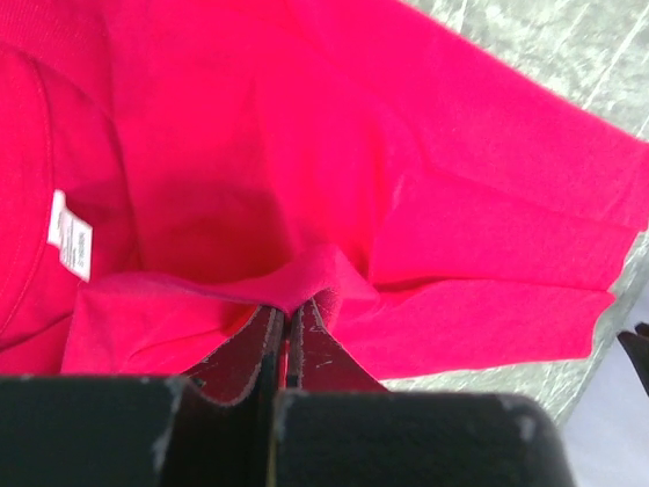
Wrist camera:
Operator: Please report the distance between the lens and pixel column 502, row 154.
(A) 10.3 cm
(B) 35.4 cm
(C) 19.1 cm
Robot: B
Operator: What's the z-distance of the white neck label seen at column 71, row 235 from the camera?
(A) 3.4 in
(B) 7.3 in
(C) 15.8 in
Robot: B
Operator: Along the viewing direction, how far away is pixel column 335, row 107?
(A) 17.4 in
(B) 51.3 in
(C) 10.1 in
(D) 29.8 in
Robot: C
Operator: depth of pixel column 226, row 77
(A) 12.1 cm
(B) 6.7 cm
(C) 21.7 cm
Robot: C
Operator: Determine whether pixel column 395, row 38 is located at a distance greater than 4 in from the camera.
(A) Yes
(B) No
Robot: A
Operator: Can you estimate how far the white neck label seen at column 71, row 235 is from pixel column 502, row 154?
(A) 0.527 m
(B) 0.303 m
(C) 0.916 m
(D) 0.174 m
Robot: B
